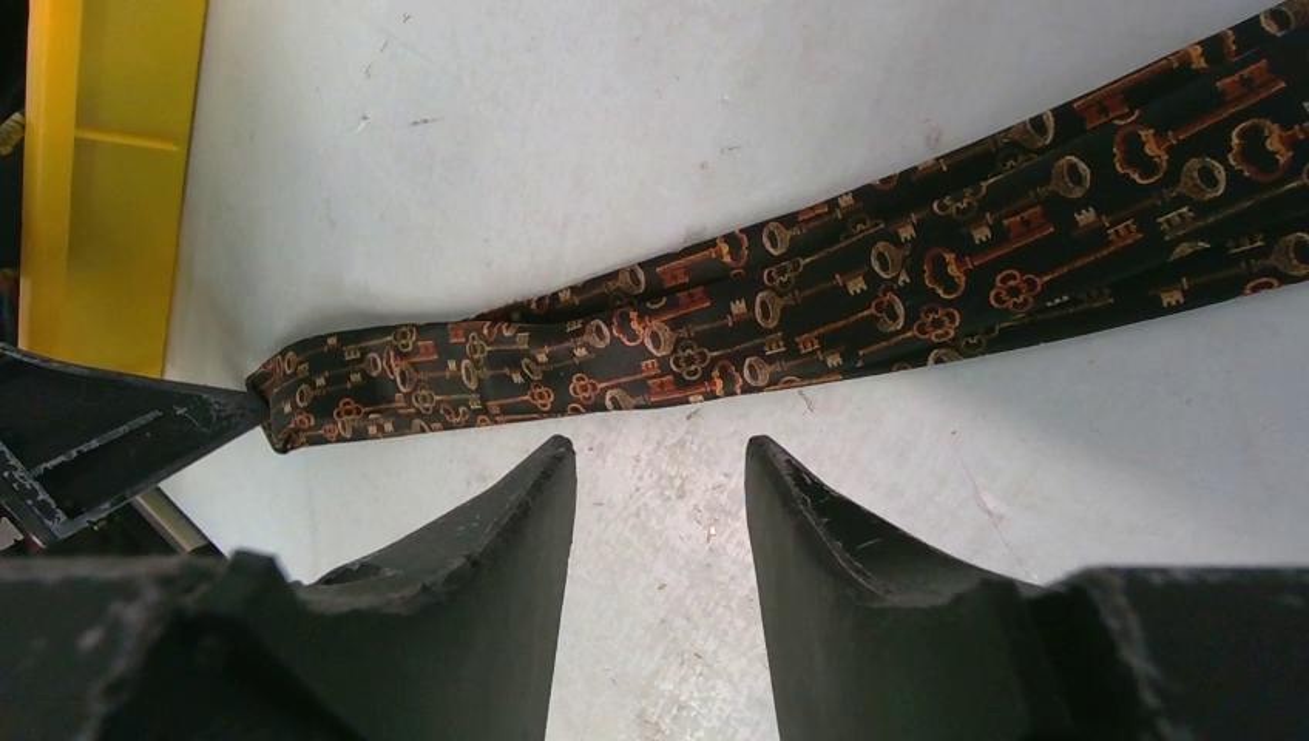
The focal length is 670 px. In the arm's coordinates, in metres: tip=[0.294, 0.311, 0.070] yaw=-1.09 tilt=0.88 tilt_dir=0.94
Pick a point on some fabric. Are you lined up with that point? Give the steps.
Fabric: at (1115, 215)
Where the gripper would land if it went straight down: (755, 408)
Offset right in the image ~ 0.088 m
Offset up in the image ~ 0.052 m
Image right, in the arm's axes = (cos(yaw), sin(yaw)) = (cos(-1.09), sin(-1.09)) = (0.462, -0.887)
Image up, in the arm's axes = (-sin(yaw), cos(yaw)) = (0.887, 0.462)
Move = offset right * image right + offset up * image up = 0.088 * (0.462, -0.887) + 0.052 * (0.887, 0.462) = (0.087, -0.054) m
Goal = tip + move = (0.294, 0.311) + (0.087, -0.054) = (0.381, 0.257) m
Length of the move = sqrt(0.087**2 + (-0.054)**2) = 0.102 m
Lined up (within 0.02 m)? 0.102 >= 0.02, so no
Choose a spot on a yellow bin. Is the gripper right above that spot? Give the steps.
Yellow bin: at (111, 47)
Where the gripper would land if it went straight down: (755, 408)
Offset right in the image ~ -0.258 m
Offset up in the image ~ 0.137 m
Image right, in the arm's axes = (cos(yaw), sin(yaw)) = (cos(-1.09), sin(-1.09)) = (0.462, -0.887)
Image up, in the arm's axes = (-sin(yaw), cos(yaw)) = (0.887, 0.462)
Move = offset right * image right + offset up * image up = -0.258 * (0.462, -0.887) + 0.137 * (0.887, 0.462) = (0.002, 0.292) m
Goal = tip + move = (0.294, 0.311) + (0.002, 0.292) = (0.296, 0.603) m
Length of the move = sqrt(0.002**2 + 0.292**2) = 0.292 m
Lined up (within 0.02 m)? 0.292 >= 0.02, so no
